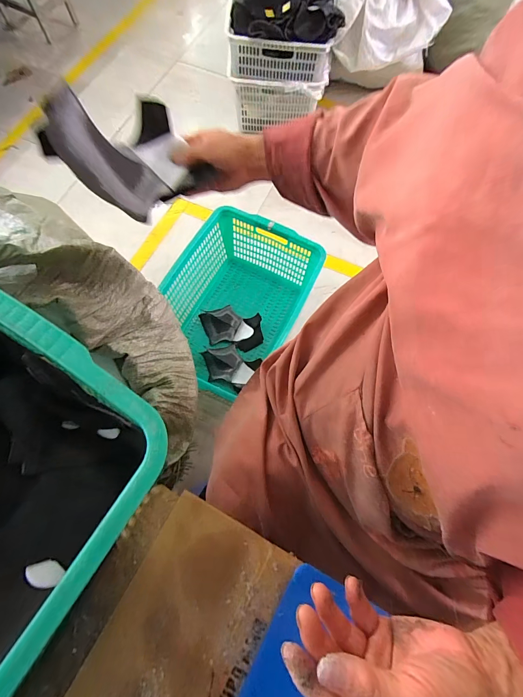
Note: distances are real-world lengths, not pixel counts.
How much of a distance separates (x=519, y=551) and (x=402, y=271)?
21.2 cm

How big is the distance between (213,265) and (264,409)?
0.775 m

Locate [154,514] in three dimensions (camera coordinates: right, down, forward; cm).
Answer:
(-12.8, 19.9, 37.9)

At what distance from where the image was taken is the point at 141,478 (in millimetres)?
270

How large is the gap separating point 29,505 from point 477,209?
498mm

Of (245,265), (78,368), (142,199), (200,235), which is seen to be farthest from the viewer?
(245,265)

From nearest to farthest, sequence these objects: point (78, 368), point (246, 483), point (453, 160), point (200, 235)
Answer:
point (453, 160), point (78, 368), point (246, 483), point (200, 235)

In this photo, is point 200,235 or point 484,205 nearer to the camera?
point 484,205

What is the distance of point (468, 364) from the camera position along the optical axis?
7.61 inches

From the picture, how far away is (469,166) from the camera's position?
183 millimetres

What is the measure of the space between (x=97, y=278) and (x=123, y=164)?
22.5 cm

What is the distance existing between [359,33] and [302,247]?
905mm

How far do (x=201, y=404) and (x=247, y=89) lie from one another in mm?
1233

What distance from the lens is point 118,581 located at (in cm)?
35.5

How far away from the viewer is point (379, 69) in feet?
4.161

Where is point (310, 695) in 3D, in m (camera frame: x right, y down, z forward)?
(0.033, 0.233, 0.212)

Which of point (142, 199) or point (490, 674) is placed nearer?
point (490, 674)

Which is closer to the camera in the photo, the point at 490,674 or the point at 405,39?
the point at 490,674

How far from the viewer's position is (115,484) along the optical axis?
1.331 ft

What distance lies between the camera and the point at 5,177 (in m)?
1.466

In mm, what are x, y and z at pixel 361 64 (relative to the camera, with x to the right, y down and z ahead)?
(395, -1122, 1248)

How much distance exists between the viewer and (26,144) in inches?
54.72

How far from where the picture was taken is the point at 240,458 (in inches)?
17.94
